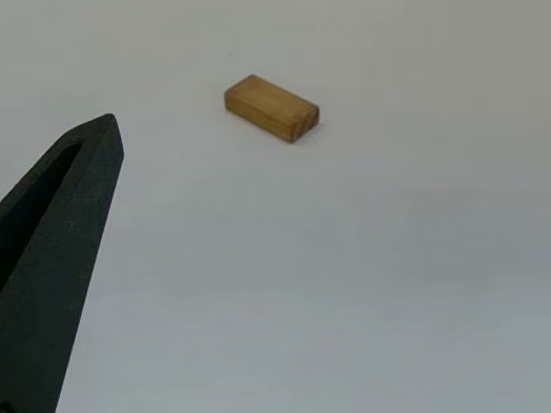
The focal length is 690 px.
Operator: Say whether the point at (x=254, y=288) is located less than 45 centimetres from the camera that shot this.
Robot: yes
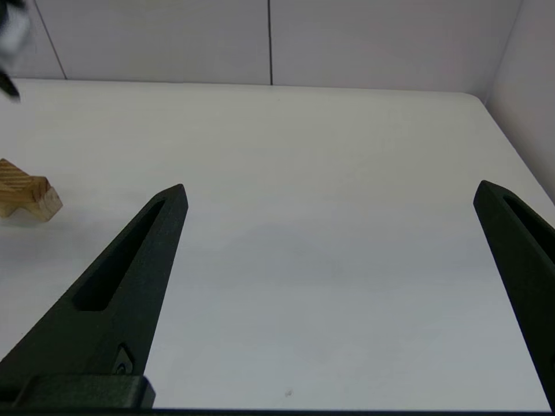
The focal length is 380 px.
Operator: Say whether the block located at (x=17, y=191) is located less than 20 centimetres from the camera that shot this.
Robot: no
